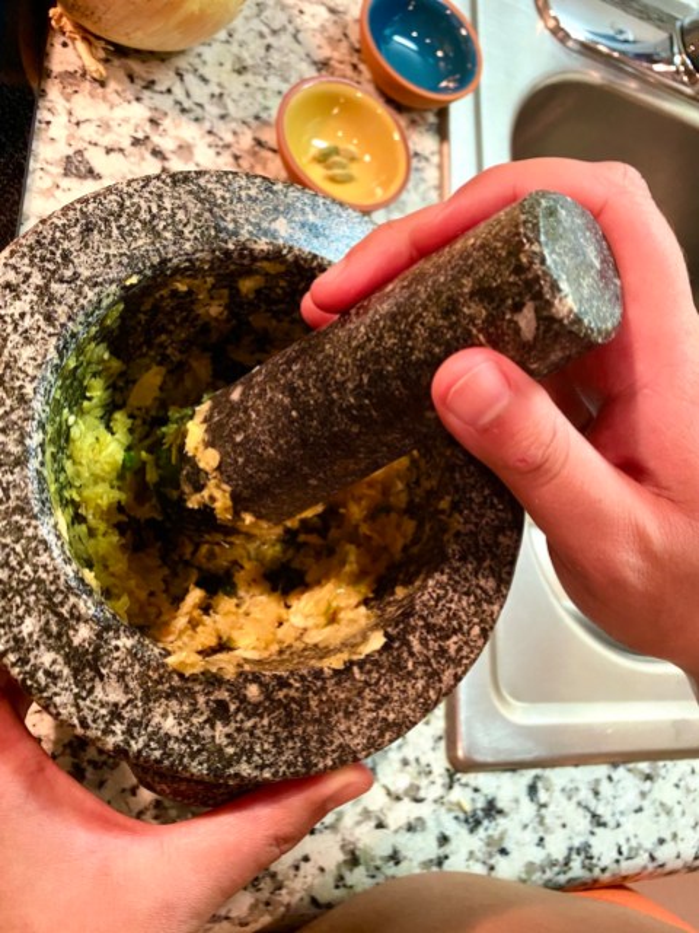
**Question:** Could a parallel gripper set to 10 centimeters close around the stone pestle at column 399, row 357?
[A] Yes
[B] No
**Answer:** A

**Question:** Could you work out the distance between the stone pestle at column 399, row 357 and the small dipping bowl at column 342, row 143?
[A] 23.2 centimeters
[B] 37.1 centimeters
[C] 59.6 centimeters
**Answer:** A

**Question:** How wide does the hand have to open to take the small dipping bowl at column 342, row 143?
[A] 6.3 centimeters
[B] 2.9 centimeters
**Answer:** A

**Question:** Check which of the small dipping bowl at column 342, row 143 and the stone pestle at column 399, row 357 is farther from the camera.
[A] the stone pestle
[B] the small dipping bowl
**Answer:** B

